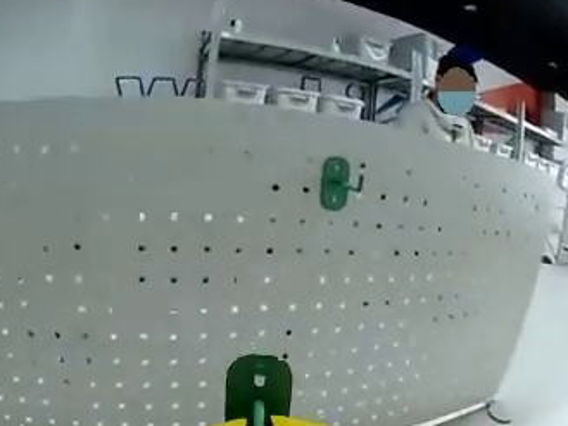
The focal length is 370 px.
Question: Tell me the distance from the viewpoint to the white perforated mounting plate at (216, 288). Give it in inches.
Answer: 11.4 in.

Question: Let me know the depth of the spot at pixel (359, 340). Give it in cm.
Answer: 34.8 cm.

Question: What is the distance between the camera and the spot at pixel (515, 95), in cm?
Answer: 347.1 cm.

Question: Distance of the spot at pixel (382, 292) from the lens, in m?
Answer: 0.344 m.

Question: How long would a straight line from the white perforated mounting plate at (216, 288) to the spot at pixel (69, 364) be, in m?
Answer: 0.151 m.

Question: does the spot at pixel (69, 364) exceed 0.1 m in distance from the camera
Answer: Yep.

